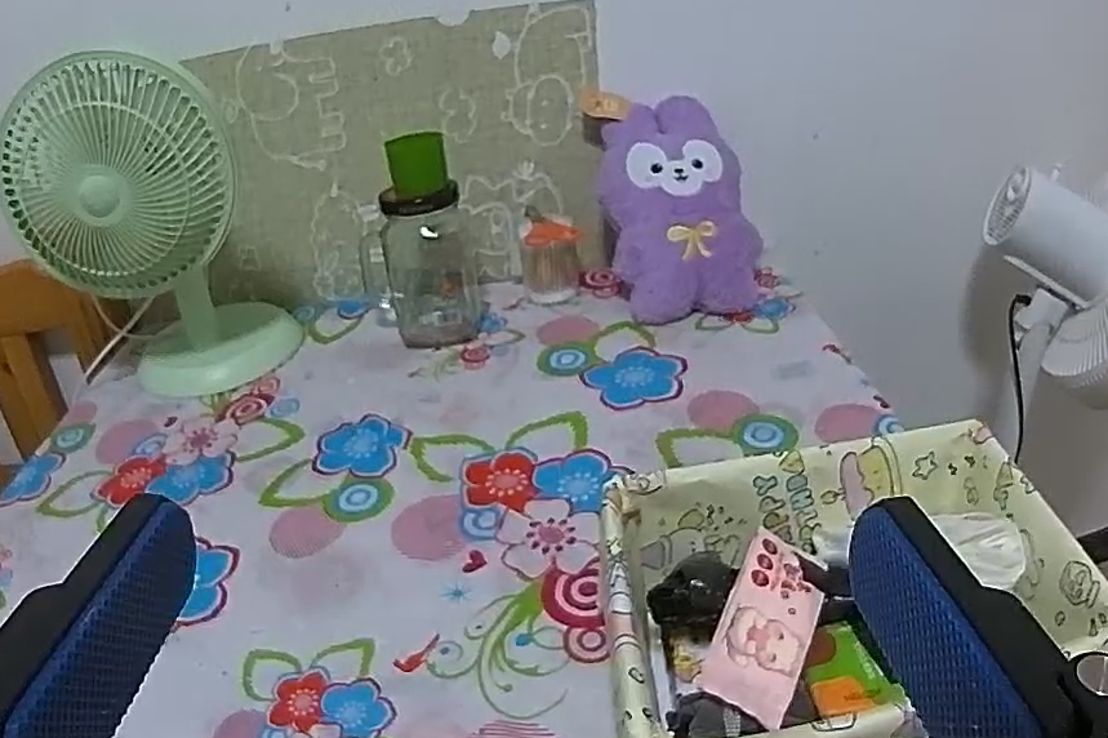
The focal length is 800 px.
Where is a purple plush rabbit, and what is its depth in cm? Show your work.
Position in the image: (666, 176)
Endpoints: (614, 223), (739, 197)
Size in pixels = √((739 − 614)² + (223 − 197)²) = 128 px
Actual size ≈ 11.9 cm
Distance = focal length × actual size ÷ size in pixels = 800 × 11.9 ÷ 128 = 74.4 cm
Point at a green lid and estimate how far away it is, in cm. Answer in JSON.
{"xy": [414, 158], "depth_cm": 66.8}
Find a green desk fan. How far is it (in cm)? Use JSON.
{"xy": [114, 158], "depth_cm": 55.6}
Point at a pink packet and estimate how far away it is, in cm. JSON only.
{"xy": [773, 612], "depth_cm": 28.9}
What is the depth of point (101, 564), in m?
0.086
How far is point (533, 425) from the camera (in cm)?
57.9
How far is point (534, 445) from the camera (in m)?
0.555
